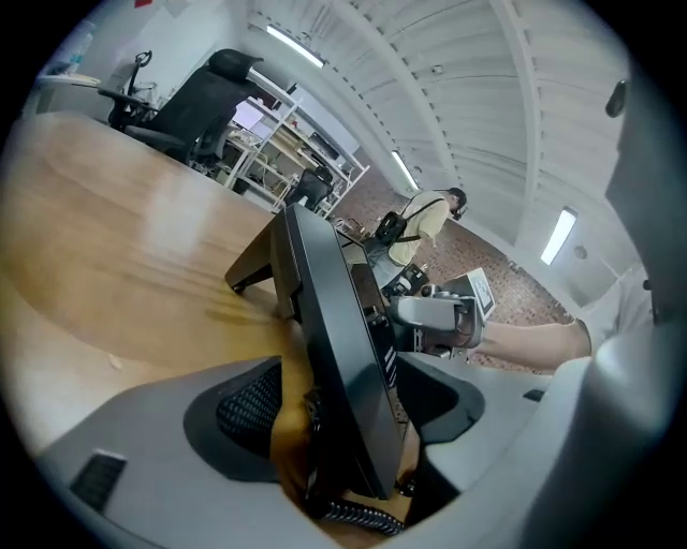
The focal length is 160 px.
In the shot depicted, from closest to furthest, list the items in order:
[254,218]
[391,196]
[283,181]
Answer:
[254,218], [283,181], [391,196]

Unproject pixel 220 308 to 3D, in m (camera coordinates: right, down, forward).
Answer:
(-0.101, 0.029, 0.114)

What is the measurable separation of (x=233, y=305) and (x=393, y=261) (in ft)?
4.168

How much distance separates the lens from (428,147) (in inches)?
96.06

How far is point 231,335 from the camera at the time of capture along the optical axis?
0.107 metres

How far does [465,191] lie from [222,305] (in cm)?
407.4

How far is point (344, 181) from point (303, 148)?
128.3 centimetres

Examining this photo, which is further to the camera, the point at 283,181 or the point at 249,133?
the point at 283,181

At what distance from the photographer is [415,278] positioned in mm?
3100

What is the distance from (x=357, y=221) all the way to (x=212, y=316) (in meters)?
5.319

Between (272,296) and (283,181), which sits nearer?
(272,296)

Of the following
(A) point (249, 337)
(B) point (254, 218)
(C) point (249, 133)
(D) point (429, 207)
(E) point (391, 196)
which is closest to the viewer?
(A) point (249, 337)

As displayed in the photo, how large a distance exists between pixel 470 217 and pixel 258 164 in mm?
4769

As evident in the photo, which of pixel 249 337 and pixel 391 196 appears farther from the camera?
pixel 391 196

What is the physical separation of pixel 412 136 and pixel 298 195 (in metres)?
2.566

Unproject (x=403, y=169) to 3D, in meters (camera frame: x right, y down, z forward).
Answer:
(1.379, -2.354, 3.199)

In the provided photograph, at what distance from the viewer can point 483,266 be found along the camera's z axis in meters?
2.578

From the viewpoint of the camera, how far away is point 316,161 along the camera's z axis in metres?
2.978

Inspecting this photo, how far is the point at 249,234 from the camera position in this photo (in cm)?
23.0

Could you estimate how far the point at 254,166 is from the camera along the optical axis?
2669 millimetres

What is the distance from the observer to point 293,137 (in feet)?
7.844

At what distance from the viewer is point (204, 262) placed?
0.131 metres

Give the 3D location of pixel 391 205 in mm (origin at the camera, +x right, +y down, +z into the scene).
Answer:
(1457, -2029, 4522)
